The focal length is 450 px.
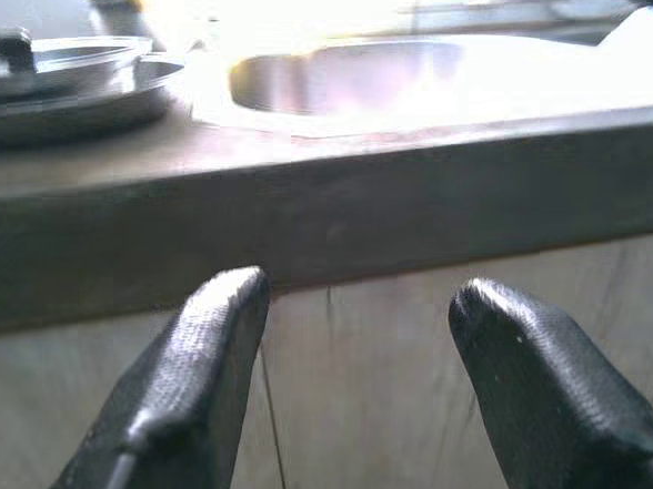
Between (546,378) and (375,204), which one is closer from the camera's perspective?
(546,378)

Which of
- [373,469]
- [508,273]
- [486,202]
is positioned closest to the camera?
[486,202]

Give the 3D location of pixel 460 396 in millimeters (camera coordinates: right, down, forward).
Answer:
(113, 129, 380)

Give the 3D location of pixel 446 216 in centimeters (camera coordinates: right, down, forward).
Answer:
(6.6, -1.5, 25.0)

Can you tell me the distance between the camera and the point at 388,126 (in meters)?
0.257

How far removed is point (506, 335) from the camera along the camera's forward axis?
0.080m

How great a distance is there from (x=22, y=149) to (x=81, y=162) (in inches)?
2.06

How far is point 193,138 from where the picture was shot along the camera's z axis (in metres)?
0.263

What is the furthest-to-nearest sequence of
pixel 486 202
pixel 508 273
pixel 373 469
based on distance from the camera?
pixel 373 469 > pixel 508 273 > pixel 486 202

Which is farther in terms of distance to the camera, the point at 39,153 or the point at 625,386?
the point at 39,153

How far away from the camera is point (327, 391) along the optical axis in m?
0.342

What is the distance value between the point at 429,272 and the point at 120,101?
0.219 meters

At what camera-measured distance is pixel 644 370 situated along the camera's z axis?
1.352 feet

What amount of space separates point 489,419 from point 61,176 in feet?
0.716

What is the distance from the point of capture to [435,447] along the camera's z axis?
41.2 cm

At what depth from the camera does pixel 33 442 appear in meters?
0.321

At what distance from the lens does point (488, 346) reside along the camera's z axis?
0.088 m

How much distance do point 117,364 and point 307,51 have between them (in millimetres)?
544

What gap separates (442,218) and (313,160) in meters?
0.080

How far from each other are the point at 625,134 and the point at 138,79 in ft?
1.033

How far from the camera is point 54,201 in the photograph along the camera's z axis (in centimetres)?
21.1

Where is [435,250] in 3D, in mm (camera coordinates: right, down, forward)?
(63, 3, 260)
